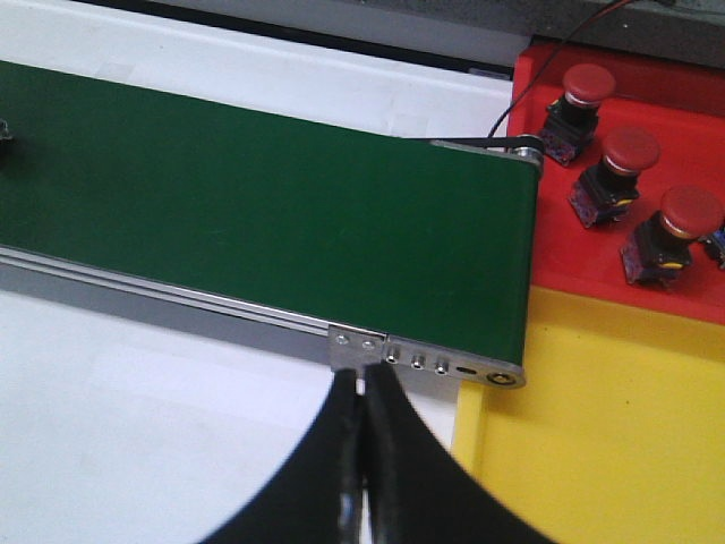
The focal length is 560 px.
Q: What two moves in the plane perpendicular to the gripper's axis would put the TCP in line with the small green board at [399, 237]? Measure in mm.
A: Right 21 mm and down 39 mm
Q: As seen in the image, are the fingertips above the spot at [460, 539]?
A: Yes
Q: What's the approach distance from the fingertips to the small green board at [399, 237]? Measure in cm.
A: 23.5 cm
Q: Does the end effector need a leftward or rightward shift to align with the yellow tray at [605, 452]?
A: Right
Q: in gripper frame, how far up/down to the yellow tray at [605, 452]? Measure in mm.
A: Down 163 mm
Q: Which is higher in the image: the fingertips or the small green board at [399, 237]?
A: The small green board at [399, 237]
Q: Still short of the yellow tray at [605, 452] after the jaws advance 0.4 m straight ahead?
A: No
